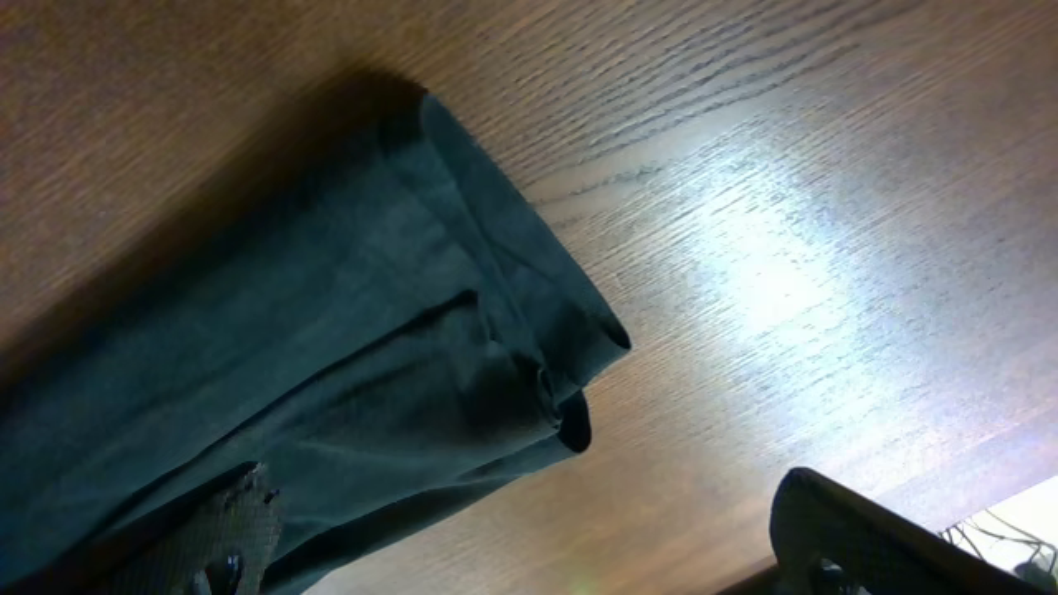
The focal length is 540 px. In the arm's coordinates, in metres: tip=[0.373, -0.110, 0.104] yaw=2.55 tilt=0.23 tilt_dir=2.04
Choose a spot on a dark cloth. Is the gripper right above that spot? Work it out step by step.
Dark cloth: at (369, 347)
Going straight down, the gripper lands at: (465, 249)
Gap right in the image: about -0.037 m
Gap up in the image: about -0.037 m
Image right, in the arm's axes = (cos(yaw), sin(yaw)) = (cos(2.55), sin(2.55)) = (-0.830, 0.558)
Image up, in the arm's axes = (-sin(yaw), cos(yaw)) = (-0.558, -0.830)
Move = gap right * image right + gap up * image up = -0.037 * (-0.830, 0.558) + (-0.037) * (-0.558, -0.830) = (0.051, 0.010) m
Target = tip + move = (0.373, -0.110) + (0.051, 0.010) = (0.424, -0.100) m
Length of the move = sqrt(0.051^2 + 0.010^2) = 0.052 m
Lined up (within 0.02 m)? 0.052 >= 0.02, so no
